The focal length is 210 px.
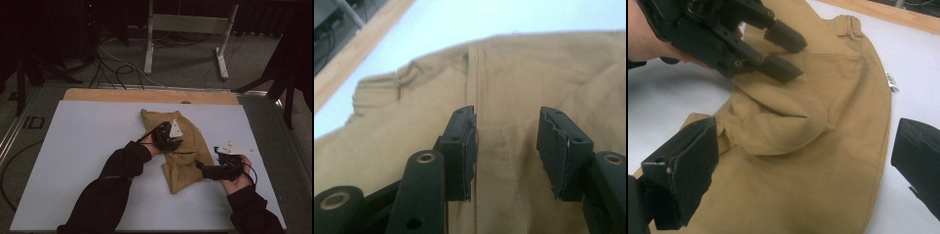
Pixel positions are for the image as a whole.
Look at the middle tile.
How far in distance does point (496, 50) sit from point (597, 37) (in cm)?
7.3

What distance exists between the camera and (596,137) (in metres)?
0.090

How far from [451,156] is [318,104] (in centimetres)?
25.7

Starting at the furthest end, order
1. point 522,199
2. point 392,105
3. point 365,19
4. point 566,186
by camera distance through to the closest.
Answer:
point 365,19, point 392,105, point 522,199, point 566,186

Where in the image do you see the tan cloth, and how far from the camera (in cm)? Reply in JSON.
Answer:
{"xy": [496, 88], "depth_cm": 13.4}

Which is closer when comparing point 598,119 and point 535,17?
point 598,119

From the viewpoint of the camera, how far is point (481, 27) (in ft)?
0.667

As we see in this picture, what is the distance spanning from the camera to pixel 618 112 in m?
0.091

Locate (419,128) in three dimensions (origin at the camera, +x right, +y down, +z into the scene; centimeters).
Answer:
(-3.0, 0.7, 13.2)

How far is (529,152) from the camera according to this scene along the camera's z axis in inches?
4.06

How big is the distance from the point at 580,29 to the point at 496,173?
0.137m

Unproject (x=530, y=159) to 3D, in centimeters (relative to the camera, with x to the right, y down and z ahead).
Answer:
(3.0, 2.1, 10.1)

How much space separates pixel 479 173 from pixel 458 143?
3.8cm

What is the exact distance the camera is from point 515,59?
151 millimetres

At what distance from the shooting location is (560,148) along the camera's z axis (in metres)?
0.071

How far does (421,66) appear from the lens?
0.169 m

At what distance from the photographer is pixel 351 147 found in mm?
142

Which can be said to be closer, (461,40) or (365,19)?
(461,40)
